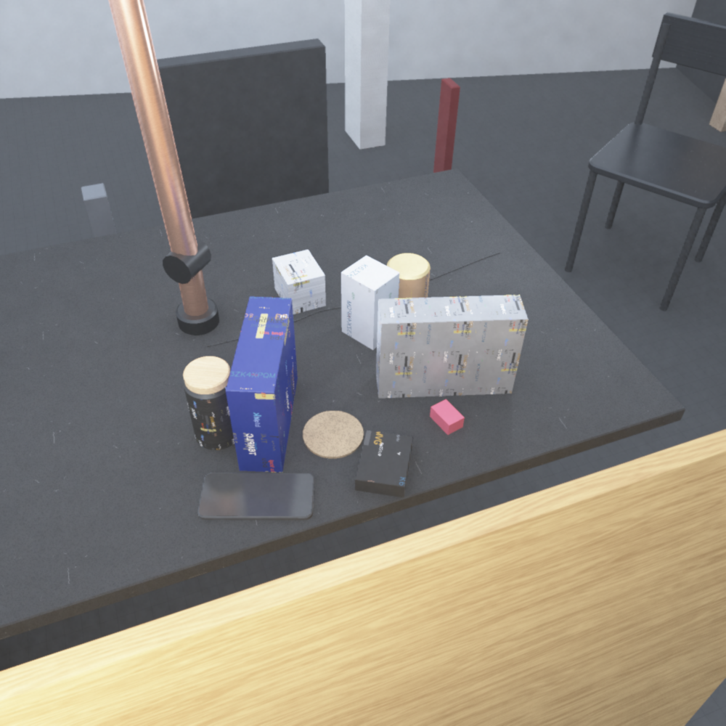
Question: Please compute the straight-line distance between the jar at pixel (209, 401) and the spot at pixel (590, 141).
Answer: 313 centimeters

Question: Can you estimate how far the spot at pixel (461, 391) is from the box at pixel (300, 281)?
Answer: 34 centimeters

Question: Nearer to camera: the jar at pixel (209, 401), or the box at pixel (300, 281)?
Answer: the jar

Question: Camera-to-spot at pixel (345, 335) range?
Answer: 128 centimeters

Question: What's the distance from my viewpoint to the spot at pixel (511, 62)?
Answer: 412 centimeters

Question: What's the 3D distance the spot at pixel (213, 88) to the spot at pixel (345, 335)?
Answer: 150 centimeters

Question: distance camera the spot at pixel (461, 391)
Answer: 117 centimeters

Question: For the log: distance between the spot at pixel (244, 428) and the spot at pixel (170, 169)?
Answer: 40 centimeters

